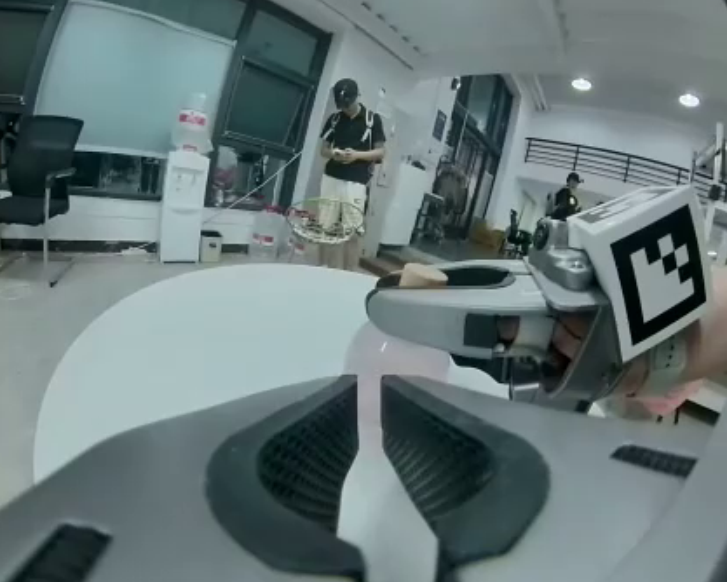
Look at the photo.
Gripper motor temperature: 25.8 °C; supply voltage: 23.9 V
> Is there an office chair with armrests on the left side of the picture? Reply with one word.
Yes
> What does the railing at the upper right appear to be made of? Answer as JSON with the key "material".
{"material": "metal"}
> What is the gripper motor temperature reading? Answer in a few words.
25.8 °C
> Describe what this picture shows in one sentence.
A wrist-view camera looks past its gripper jaws at a white round-edged table and a second gripper carrying a black-and-white marker, in a bright room where a person in a black cap stands near a water dispenser.
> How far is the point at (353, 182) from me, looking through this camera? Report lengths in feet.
6.0 ft
